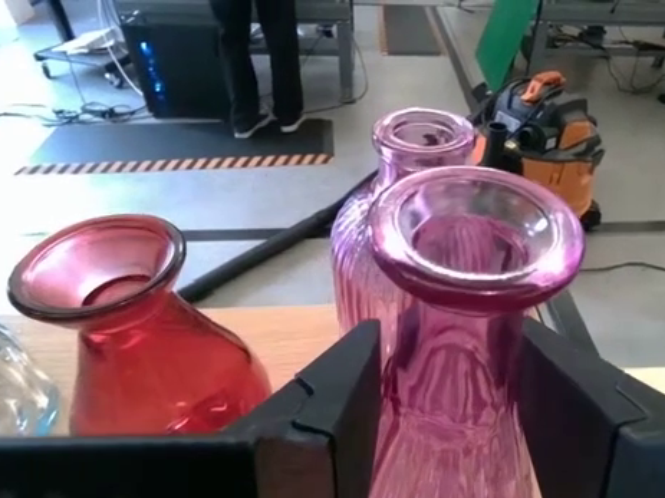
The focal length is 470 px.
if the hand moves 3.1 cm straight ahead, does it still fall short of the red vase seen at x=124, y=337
no

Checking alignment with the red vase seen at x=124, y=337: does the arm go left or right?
left

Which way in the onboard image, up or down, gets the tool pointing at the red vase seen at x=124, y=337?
down

